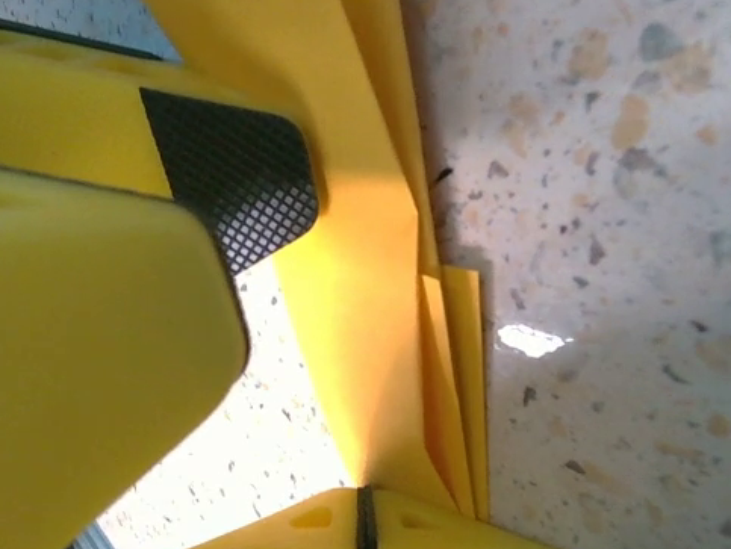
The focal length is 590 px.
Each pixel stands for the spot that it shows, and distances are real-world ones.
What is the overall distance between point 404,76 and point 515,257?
0.077 ft

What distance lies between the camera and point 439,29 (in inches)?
2.56

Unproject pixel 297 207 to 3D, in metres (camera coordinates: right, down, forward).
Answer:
(-0.009, -0.009, 0.080)

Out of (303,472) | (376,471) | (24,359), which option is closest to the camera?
(24,359)

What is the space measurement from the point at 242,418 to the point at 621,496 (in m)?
0.084

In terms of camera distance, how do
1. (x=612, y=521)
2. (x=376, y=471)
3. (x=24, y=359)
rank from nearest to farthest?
(x=24, y=359), (x=612, y=521), (x=376, y=471)

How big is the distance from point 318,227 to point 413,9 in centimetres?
3.1

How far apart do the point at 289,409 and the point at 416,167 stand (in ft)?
0.191

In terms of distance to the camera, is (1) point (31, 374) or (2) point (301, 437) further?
(2) point (301, 437)

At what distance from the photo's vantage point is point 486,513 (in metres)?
0.076

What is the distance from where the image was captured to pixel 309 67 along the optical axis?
2.95 inches

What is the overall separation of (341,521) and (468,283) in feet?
0.116

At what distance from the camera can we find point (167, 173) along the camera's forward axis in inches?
3.12

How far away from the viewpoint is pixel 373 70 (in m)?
0.069

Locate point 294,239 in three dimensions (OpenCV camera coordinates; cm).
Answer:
(-1.0, -0.5, 8.2)

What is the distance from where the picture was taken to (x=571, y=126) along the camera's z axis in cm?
5.6

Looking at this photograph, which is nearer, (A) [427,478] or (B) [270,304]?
(A) [427,478]

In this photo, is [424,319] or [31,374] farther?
[424,319]

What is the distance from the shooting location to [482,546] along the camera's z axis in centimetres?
6.9

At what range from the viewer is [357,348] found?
84 mm

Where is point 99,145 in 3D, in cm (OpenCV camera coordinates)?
(-3.5, -1.7, 7.8)

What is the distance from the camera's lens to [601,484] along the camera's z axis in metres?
0.063
